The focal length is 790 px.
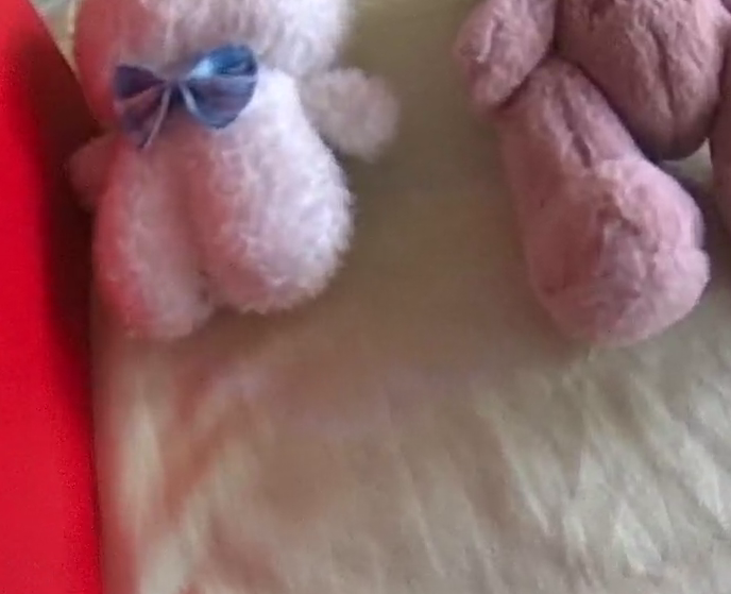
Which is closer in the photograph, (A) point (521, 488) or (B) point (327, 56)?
(A) point (521, 488)

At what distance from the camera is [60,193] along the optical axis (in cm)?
22.3

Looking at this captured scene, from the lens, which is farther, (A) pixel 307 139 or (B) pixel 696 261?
(A) pixel 307 139

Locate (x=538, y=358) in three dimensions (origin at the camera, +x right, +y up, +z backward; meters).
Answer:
(0.041, -0.015, -0.186)

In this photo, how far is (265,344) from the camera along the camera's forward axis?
20.6 cm

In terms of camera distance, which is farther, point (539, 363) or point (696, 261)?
point (539, 363)

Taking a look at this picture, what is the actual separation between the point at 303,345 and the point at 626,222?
8.8cm

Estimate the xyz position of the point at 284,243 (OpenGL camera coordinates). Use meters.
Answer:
(-0.019, 0.012, -0.181)

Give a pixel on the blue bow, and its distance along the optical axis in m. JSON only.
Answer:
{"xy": [221, 89], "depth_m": 0.192}

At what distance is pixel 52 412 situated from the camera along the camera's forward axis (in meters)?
0.190

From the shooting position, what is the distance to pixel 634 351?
0.182 metres

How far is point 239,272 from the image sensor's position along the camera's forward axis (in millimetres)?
183

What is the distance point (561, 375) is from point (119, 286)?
0.111 meters

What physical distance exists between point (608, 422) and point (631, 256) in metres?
0.044

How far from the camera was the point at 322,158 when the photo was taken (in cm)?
19.1

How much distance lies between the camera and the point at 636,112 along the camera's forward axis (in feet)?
0.591

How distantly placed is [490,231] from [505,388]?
45 millimetres

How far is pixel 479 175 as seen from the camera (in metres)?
0.217
